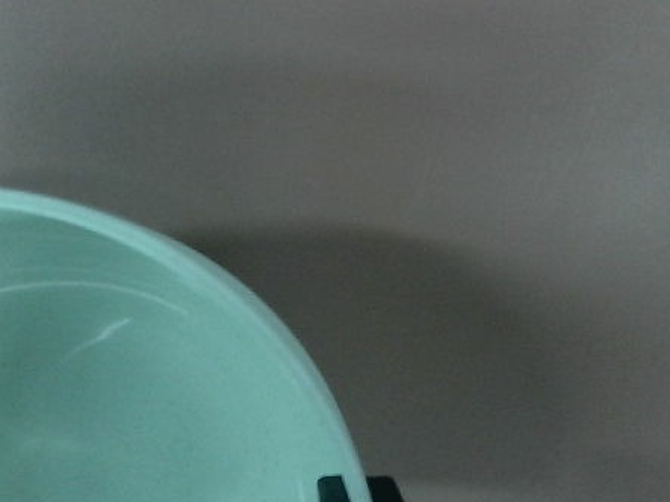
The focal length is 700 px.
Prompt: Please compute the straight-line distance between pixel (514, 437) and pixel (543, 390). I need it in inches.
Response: 0.6 inches.

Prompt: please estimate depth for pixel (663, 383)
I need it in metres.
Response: 0.200 metres.

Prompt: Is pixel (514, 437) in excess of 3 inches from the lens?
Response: Yep.

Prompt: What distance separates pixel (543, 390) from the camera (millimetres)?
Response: 200 millimetres.

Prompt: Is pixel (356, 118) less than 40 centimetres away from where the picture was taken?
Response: Yep.

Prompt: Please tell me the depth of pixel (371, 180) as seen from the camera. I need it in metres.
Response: 0.193 metres.

